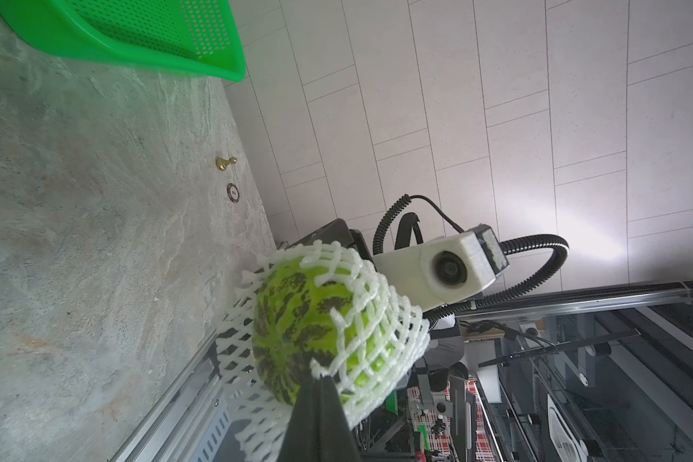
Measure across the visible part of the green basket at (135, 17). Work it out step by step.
True size: about 32.6 cm
Edges: (9, 24), (234, 24)
Size in the image = 234 - 9 = 225 px
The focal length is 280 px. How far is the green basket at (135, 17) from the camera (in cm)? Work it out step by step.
Depth = focal length * true size / size in the image = 280 * 32.6 / 225 = 40.6 cm
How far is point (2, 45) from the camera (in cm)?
25.6
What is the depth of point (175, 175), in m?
0.432
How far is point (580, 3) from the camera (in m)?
0.494
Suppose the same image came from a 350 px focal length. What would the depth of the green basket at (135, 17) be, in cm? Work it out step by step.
Depth = focal length * true size / size in the image = 350 * 32.6 / 225 = 50.7 cm
